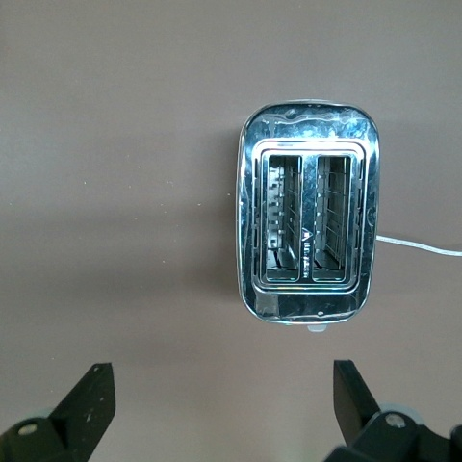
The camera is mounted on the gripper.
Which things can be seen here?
A metallic toaster, its white cord, some small crumbs or specks on a plain surface, and two black gripper fingers.
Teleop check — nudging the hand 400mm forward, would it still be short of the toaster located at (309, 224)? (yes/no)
No.
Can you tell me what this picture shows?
A shiny two-slot toaster with a white cord is seen from above on a plain greyish-brown surface, with two black gripper fingers at the bottom edge.
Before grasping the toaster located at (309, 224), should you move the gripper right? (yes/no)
Yes.
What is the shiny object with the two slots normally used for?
Toasting bread
